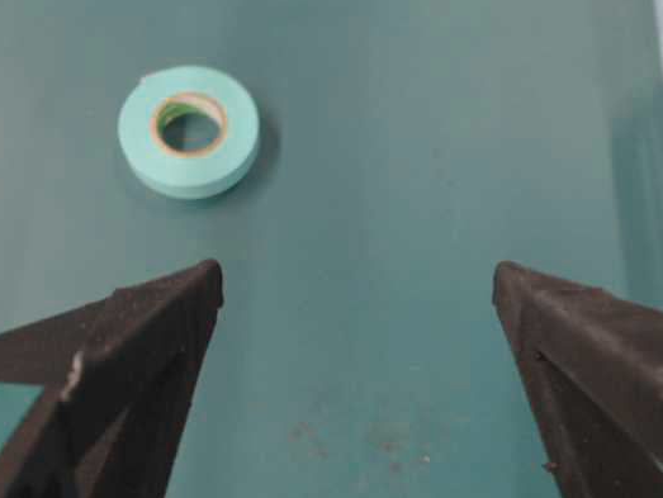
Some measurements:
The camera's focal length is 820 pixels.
Operator: Please tell me the depth of the spot at pixel (639,402) as seen from the camera. Round it.
Robot: About 9 centimeters
Operator: How far is the spot at pixel (637,254) from where the picture was taken? Round it.
Robot: About 32 centimeters
Operator: Say the depth of the spot at pixel (441,29). Round it.
Robot: About 36 centimeters
Operator: I need to know if the spot at pixel (572,83) is closer than 77 centimeters to the camera. True or false?
Robot: True
Operator: Estimate the camera's range to the spot at pixel (48,153). Round it.
Robot: About 32 centimeters
Operator: Give me the depth of the spot at pixel (455,313). Round it.
Robot: About 31 centimeters
